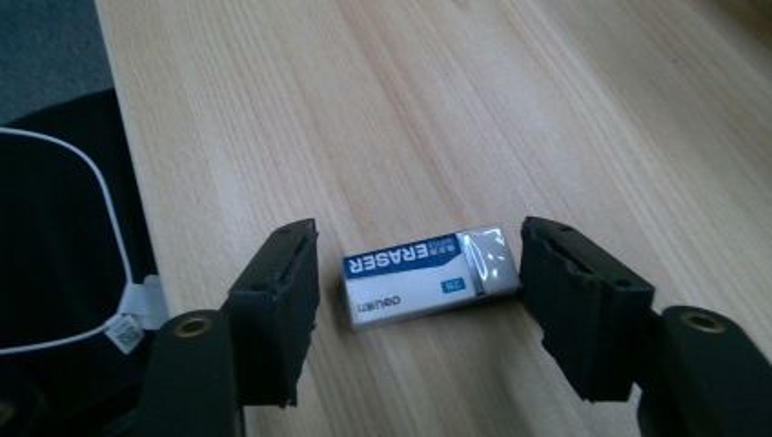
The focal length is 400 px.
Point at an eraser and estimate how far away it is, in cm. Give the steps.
Position in the image: (428, 274)
Edge pixels: (346, 294), (511, 257)
Apparent size = √((511 - 346)² + (294 - 257)²) = 169 px
Actual size ≈ 4.3 cm
Depth = focal length × actual size / apparent size = 400 × 4.3 / 169 = 10.2 cm
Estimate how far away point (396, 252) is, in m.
0.101
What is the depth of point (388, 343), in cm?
10.3
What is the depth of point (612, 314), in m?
0.063
